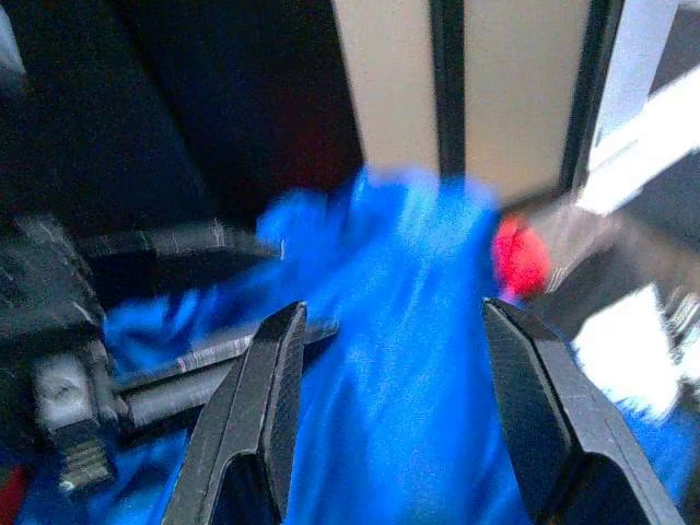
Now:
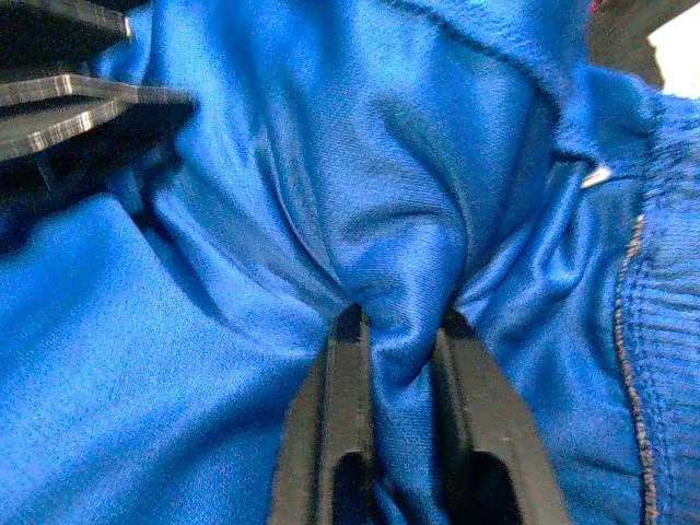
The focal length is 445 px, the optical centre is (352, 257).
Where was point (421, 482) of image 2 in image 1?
out of view
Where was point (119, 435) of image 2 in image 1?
out of view
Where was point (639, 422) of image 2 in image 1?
out of view
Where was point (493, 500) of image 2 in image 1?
on the gripper
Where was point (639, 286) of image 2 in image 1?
out of view
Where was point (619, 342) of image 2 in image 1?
out of view
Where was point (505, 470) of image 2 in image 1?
on the gripper
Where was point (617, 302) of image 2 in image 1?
out of view
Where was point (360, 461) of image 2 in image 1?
on the gripper
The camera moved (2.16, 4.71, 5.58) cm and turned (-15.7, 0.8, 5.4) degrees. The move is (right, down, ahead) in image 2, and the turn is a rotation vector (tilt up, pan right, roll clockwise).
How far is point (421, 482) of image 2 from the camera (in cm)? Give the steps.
Same point in image 1: out of view, so can't triangulate
Estimated depth ≈ 7.7 cm
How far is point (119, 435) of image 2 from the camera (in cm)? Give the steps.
Same point in image 1: out of view, so can't triangulate
Estimated depth ≈ 8.0 cm
